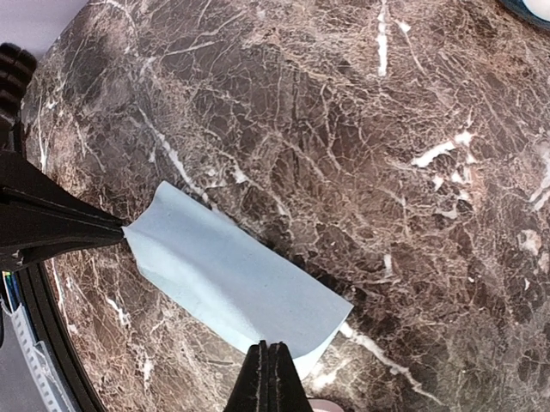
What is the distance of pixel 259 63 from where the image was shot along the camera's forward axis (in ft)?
0.575

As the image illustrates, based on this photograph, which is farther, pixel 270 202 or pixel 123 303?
pixel 123 303

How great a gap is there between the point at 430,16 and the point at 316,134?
11.2cm

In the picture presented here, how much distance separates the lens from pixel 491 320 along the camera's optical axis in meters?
0.113

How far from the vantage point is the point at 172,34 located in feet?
0.681

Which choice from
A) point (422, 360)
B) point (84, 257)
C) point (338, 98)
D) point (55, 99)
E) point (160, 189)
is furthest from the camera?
point (55, 99)

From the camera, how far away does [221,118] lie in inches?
7.04

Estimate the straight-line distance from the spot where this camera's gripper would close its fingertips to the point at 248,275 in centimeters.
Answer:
5.4

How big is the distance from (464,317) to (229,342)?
5.09 inches

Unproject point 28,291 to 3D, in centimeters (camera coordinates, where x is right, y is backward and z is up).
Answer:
(-26.4, -24.3, -9.4)

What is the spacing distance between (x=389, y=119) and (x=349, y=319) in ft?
0.352

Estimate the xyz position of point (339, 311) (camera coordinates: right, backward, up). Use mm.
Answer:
(36, -136, -52)

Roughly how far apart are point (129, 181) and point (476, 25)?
0.263 metres

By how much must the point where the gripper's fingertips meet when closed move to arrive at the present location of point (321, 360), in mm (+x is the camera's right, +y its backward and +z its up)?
(29, -48, -31)

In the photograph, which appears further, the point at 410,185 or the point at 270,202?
the point at 270,202

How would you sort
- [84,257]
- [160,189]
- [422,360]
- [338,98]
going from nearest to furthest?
1. [422,360]
2. [338,98]
3. [160,189]
4. [84,257]

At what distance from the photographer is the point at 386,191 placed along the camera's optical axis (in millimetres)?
141

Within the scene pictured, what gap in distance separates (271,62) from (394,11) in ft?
0.292

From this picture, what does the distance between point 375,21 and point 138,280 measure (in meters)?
0.233

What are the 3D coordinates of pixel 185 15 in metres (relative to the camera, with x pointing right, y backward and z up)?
(-0.069, -0.206, 0.161)

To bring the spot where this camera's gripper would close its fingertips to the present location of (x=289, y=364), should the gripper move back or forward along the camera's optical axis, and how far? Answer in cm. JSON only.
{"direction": "back", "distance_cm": 1.7}

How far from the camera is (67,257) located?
0.219 m

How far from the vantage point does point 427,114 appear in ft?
0.451

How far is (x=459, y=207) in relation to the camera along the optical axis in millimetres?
127

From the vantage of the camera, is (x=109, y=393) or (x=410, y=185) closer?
(x=410, y=185)

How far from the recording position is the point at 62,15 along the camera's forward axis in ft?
0.946

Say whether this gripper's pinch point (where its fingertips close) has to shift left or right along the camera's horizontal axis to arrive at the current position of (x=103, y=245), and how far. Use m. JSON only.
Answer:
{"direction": "left", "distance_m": 0.095}
